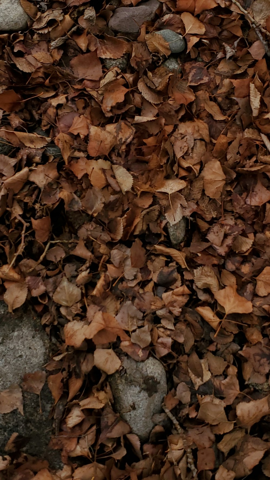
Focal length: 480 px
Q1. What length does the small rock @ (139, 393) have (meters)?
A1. 0.111

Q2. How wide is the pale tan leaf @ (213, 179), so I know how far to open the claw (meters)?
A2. 0.035

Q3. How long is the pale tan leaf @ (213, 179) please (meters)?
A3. 0.060

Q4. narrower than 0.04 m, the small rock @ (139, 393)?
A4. No.

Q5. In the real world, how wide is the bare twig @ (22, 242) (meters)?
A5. 0.005

